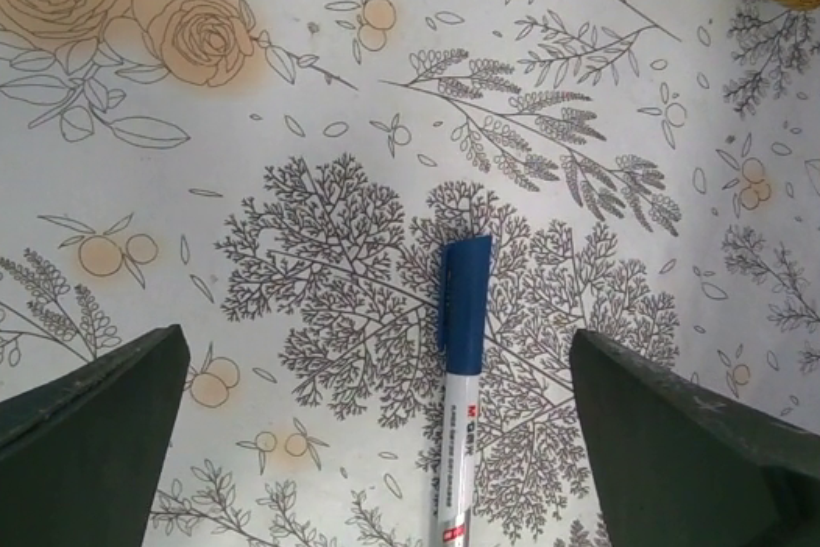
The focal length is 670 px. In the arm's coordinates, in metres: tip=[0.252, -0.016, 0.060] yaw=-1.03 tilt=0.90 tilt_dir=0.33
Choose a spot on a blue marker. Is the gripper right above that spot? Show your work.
Blue marker: pixel (466, 257)
Where the gripper would land: (332, 324)
Gap right in the image ≈ 0.038 m
Gap up in the image ≈ 0.019 m
Image right, in the arm's axes = (cos(yaw), sin(yaw)) = (cos(-1.03), sin(-1.03)) = (0.515, -0.857)
Image up, in the arm's axes = (-sin(yaw), cos(yaw)) = (0.857, 0.515)
Move = gap right × image right + gap up × image up = 0.038 × (0.515, -0.857) + 0.019 × (0.857, 0.515) = (0.036, -0.023) m
Goal = tip + move = (0.252, -0.016) + (0.036, -0.023) = (0.288, -0.039) m
Length of the move = √(0.036² + (-0.023)²) = 0.043 m
Lined up (within 0.02 m)? 0.043 ≥ 0.02, so no
